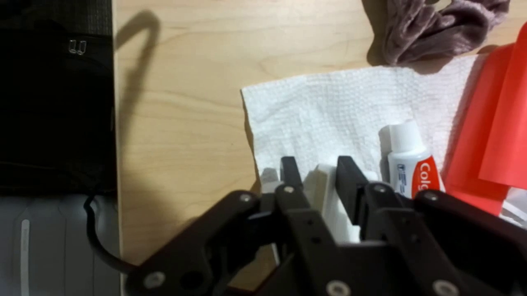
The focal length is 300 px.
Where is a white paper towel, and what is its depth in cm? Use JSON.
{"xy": [321, 114], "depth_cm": 18.9}
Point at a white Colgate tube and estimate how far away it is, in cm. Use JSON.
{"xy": [414, 174], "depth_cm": 17.6}
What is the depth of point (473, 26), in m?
0.173
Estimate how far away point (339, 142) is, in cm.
19.0
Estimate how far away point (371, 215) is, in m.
0.124
